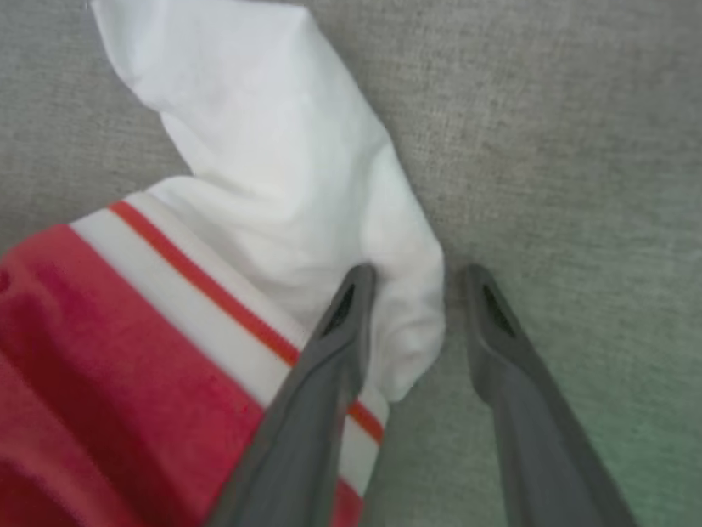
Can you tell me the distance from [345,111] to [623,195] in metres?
0.06

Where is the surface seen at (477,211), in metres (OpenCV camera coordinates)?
(0.027, -0.011, 0.085)

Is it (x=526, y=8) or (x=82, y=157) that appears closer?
(x=526, y=8)

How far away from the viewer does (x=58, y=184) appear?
0.386 feet

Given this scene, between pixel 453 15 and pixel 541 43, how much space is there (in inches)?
0.75

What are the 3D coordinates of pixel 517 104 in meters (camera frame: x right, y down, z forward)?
(0.034, -0.033, 0.081)

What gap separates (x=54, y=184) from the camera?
11.8cm

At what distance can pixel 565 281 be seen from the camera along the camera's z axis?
81mm

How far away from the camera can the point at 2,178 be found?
12.3 centimetres

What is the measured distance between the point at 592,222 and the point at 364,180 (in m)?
0.05

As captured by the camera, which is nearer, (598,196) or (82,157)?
(598,196)

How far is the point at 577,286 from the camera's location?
8.1 centimetres

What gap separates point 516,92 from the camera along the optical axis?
0.08 metres

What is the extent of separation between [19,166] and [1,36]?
3.6 cm

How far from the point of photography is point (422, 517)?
97 mm

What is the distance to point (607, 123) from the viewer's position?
76 mm

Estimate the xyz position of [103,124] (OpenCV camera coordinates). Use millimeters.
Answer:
(-62, -35, 111)

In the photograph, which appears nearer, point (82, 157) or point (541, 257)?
point (541, 257)

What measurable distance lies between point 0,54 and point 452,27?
0.12 metres

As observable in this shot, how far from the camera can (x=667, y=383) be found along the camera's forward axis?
77 mm

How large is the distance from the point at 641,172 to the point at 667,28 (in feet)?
0.10
